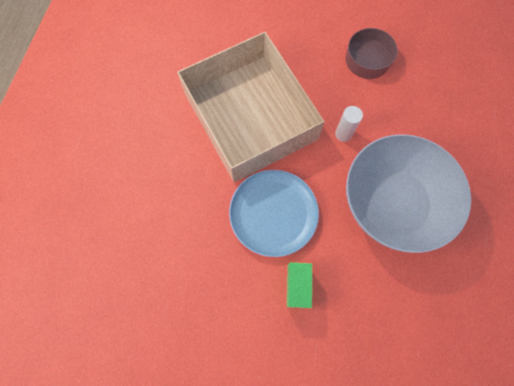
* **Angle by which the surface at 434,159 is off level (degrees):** 61°
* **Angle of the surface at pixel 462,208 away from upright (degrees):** 19°
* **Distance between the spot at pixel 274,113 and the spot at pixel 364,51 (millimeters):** 195mm
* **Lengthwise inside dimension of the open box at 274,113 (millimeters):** 175mm
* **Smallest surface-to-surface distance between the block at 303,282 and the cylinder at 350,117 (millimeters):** 207mm
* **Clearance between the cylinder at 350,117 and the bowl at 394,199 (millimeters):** 35mm
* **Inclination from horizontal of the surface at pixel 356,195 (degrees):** 47°
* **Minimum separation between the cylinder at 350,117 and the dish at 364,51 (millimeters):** 95mm
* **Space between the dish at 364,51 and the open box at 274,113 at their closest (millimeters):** 112mm
